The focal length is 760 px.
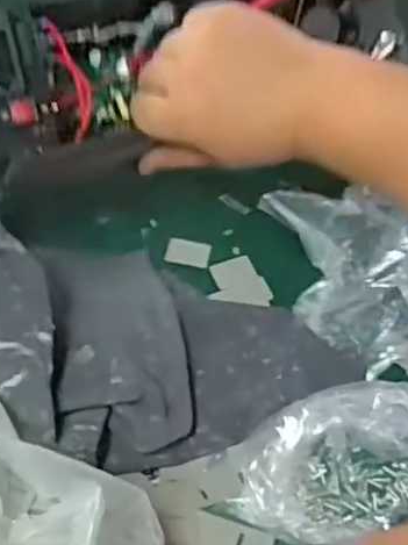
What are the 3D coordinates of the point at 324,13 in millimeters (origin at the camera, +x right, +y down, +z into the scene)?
(88, -187, 578)

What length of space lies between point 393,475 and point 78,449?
8.48 inches

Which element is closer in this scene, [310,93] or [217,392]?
[310,93]

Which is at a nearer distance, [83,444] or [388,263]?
[83,444]

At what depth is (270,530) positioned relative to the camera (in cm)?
46.6

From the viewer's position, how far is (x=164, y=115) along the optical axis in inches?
18.60

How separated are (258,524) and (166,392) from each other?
0.342ft

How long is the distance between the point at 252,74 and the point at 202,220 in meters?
0.269

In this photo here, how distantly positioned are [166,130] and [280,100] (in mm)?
72

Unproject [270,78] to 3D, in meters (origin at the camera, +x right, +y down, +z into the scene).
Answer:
(0.038, -0.110, 0.451)

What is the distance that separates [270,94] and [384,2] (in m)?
1.039

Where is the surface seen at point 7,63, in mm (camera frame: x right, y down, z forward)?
(-110, -116, 441)

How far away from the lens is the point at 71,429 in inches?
18.16

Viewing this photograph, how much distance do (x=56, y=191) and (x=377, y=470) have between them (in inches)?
12.77

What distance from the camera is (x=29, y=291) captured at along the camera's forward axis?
483 mm

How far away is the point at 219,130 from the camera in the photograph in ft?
1.538

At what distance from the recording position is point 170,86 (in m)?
0.468

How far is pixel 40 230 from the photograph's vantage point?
607 mm

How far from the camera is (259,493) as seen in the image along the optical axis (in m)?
0.472

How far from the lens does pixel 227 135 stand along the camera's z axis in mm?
468

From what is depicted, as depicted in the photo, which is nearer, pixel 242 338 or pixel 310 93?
pixel 310 93
